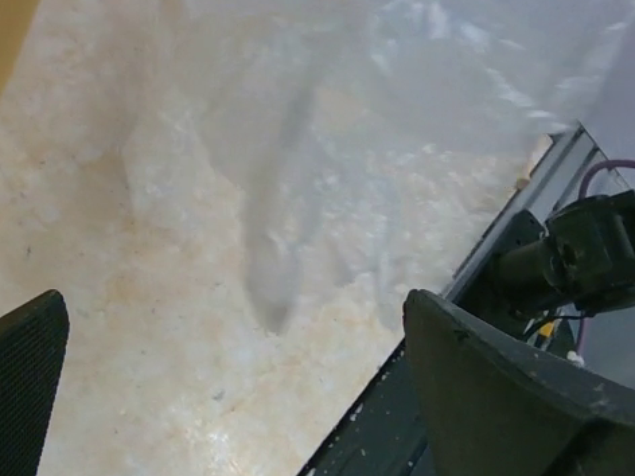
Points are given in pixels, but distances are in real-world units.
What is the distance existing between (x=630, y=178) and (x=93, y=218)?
68.8 centimetres

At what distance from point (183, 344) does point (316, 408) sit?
0.112m

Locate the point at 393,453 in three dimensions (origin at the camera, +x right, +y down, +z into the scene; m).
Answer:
(0.055, 0.163, 0.452)

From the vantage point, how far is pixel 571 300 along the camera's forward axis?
1.709 feet

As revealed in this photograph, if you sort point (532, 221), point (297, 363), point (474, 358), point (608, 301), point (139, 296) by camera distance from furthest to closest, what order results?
point (532, 221) → point (608, 301) → point (297, 363) → point (139, 296) → point (474, 358)

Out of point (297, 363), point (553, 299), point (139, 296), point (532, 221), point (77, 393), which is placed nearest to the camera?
point (77, 393)

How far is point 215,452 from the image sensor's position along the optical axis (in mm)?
377

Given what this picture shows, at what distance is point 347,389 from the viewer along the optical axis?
1.488 ft

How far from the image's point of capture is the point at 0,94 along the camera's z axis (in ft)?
1.216

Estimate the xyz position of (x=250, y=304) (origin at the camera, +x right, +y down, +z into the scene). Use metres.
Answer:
(-0.051, 0.049, 0.430)

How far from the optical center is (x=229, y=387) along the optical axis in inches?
15.67

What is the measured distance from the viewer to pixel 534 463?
3.50 inches

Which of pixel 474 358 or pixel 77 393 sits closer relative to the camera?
pixel 474 358

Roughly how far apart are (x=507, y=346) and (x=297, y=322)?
1.114ft

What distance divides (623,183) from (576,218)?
0.363 m

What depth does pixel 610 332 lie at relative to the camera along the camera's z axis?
26.18 inches

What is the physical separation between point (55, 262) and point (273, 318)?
0.164 m

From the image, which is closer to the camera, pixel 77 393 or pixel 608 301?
pixel 77 393

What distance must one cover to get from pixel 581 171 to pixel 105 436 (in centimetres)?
64.3

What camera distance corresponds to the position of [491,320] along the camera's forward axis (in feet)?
1.809

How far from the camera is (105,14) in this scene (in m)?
0.443

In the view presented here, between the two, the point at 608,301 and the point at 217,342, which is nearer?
the point at 217,342

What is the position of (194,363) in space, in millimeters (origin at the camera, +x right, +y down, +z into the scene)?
(-84, 86, 389)
